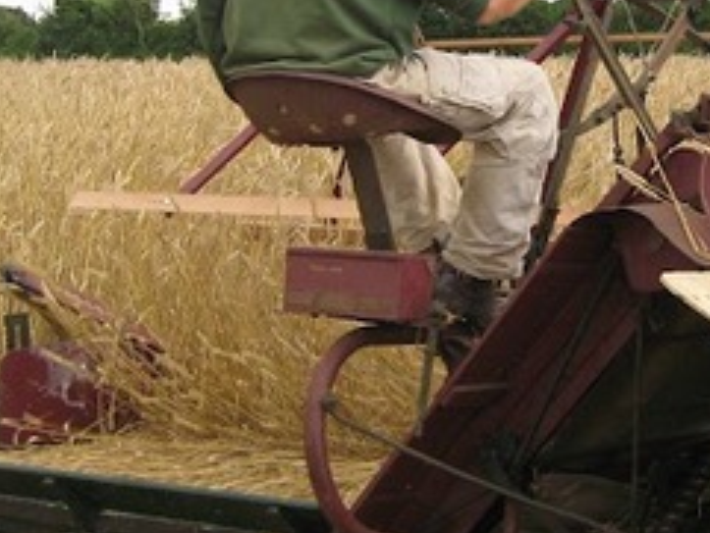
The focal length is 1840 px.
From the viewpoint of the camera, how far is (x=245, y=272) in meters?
5.88

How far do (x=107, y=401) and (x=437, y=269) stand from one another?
1.73 meters

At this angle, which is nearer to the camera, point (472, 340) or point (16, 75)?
point (472, 340)

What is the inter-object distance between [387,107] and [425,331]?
0.49 m

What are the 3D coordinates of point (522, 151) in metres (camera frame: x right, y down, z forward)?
(0.35, -0.24, 3.84)

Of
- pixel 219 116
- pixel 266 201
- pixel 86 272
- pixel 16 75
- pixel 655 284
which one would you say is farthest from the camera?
pixel 16 75

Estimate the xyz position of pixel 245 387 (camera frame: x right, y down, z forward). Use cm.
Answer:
(-31, 34, 535)

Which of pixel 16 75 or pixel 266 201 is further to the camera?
pixel 16 75

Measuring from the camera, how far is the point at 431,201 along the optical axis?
4.03m

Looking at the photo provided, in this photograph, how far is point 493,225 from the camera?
3.84m

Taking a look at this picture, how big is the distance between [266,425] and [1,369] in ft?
2.44

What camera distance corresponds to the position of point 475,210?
3.86 metres

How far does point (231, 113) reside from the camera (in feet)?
29.5

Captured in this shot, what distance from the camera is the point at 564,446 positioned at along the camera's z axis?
3.84m

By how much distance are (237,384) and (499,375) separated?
178cm

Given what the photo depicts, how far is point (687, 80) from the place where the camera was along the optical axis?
12843 mm

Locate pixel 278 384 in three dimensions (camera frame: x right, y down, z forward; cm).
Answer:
(-21, 33, 533)

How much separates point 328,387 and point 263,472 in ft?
3.70

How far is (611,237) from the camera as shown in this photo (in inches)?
137

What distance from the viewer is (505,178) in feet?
12.6

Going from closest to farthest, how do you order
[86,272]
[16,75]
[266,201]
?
[266,201]
[86,272]
[16,75]

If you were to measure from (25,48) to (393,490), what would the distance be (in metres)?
24.8

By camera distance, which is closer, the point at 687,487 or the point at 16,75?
the point at 687,487
